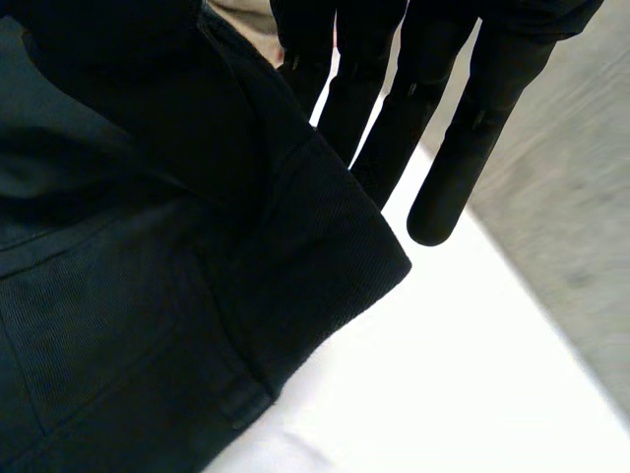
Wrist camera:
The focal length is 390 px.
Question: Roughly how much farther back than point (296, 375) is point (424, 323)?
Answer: approximately 12.2 centimeters

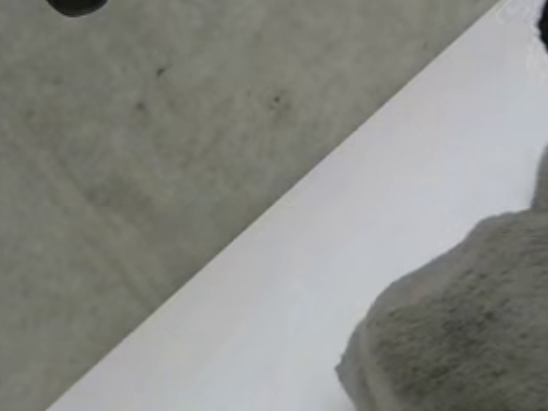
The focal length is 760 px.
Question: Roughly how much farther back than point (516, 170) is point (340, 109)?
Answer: approximately 31.6 centimeters

